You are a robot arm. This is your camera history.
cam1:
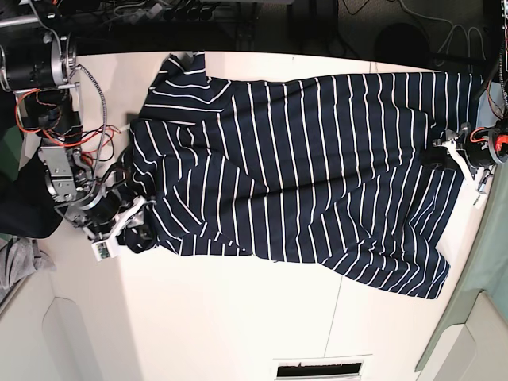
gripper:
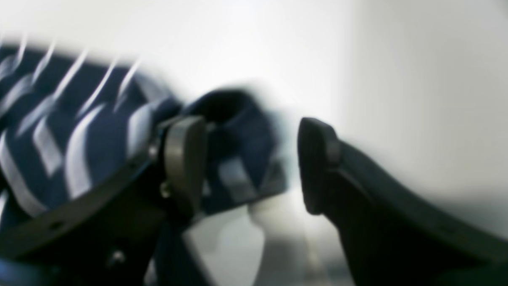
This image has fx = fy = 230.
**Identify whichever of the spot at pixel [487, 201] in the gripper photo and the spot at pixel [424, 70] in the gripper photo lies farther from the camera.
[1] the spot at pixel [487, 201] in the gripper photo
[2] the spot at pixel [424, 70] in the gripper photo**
2

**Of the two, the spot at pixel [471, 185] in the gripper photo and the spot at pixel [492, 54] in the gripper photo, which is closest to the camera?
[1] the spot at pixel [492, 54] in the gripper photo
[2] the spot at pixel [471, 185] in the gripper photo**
2

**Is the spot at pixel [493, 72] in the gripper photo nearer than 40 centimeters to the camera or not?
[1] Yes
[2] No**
1

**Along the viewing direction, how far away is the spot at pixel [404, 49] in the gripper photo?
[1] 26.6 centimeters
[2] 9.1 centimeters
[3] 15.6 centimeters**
3

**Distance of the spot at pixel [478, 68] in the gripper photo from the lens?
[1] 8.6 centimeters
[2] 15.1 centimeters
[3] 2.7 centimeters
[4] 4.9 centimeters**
2

